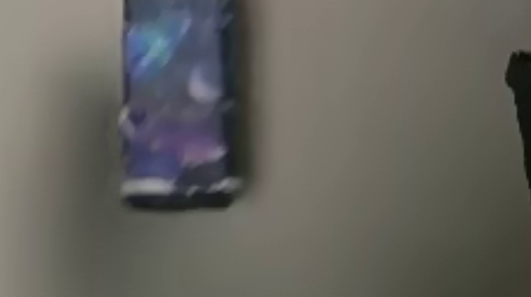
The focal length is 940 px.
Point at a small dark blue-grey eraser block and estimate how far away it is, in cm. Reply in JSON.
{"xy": [185, 67], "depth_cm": 14.5}
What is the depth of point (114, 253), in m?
0.149
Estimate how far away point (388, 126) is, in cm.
15.0
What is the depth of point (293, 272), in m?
0.147
